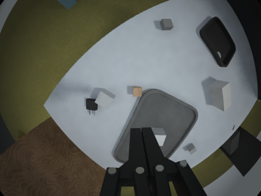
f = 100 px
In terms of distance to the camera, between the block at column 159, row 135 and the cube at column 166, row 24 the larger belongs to the block.
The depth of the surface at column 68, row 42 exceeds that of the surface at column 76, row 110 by 64 cm.
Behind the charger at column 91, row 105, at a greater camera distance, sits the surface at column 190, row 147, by 4 cm.
